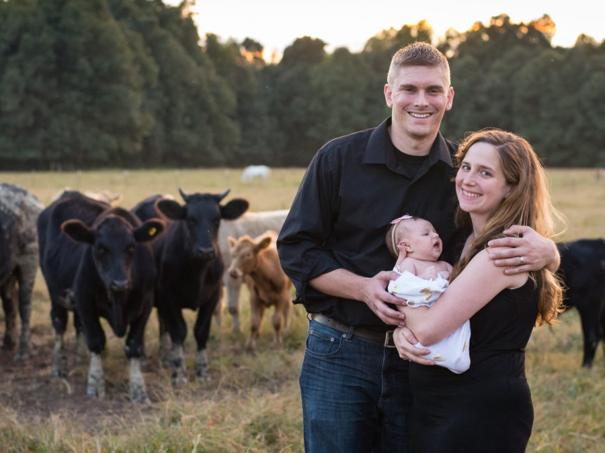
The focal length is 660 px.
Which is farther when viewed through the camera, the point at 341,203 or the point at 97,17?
the point at 97,17

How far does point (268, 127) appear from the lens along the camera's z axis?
208 ft

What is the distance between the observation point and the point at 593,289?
23.4 feet

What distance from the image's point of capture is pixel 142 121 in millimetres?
51715

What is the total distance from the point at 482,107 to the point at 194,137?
27501 millimetres

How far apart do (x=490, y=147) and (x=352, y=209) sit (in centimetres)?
67

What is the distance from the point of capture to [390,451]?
9.86 feet

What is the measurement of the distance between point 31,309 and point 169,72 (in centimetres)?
5070

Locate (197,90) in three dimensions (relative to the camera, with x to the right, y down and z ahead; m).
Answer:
(-9.23, -11.92, 58.01)

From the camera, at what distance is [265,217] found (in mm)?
10689

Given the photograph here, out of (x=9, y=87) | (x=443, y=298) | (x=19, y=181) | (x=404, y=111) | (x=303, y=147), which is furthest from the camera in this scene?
(x=303, y=147)

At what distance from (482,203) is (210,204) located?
15.4ft

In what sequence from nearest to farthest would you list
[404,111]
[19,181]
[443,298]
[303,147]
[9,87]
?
1. [443,298]
2. [404,111]
3. [19,181]
4. [9,87]
5. [303,147]

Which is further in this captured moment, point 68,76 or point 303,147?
point 303,147

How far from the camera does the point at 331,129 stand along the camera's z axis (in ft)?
204

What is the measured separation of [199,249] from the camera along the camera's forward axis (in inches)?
264

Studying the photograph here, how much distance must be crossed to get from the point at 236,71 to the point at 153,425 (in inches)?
2464

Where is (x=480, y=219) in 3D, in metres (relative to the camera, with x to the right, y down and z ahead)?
(0.76, -0.03, 2.80)

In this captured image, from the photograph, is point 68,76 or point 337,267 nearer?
point 337,267

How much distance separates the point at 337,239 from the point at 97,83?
51.0 m

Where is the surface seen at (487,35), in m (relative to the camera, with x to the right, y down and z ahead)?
(22.11, -22.79, 78.38)

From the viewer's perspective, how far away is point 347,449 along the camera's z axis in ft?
9.42

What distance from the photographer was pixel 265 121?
63.4 meters
